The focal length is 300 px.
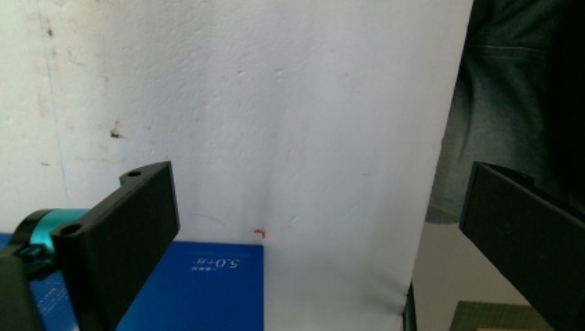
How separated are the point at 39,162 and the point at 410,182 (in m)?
0.291

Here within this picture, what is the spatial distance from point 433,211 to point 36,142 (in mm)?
392

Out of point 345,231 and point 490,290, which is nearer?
point 345,231

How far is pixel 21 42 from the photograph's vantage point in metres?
0.197

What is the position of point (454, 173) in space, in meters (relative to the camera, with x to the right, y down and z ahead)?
(0.186, 0.009, 0.343)

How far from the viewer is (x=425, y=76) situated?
0.760ft

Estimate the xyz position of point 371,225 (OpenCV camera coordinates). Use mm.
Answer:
(69, 53, 263)

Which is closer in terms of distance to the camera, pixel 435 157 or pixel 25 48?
pixel 25 48

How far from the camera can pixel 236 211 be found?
0.246m

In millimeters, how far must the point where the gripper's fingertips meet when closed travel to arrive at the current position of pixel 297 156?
126

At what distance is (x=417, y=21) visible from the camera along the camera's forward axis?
22.0 centimetres

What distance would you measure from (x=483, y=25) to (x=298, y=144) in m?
0.279

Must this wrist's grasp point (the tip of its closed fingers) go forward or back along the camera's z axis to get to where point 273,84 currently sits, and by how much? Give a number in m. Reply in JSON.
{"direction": "forward", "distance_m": 0.108}

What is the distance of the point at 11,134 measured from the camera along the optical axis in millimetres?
213

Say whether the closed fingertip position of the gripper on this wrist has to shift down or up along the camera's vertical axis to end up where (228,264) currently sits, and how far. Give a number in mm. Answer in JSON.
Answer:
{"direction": "down", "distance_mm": 67}

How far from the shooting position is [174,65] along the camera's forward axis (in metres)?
0.211

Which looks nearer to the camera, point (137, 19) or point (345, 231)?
point (137, 19)

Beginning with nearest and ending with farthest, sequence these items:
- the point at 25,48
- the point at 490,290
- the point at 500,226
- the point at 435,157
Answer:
the point at 500,226, the point at 25,48, the point at 435,157, the point at 490,290

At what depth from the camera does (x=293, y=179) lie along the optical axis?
0.244 meters

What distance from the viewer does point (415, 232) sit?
270 mm

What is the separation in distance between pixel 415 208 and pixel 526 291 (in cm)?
19.6

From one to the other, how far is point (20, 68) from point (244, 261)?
20.6 centimetres

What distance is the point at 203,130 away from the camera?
0.226m

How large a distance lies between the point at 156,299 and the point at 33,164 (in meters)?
0.141

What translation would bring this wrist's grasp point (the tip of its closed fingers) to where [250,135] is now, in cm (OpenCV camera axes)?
(-4.2, -3.0, 11.7)

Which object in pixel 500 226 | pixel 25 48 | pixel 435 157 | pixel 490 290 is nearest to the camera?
pixel 500 226

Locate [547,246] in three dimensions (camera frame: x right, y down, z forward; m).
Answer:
(0.059, 0.019, 0.069)
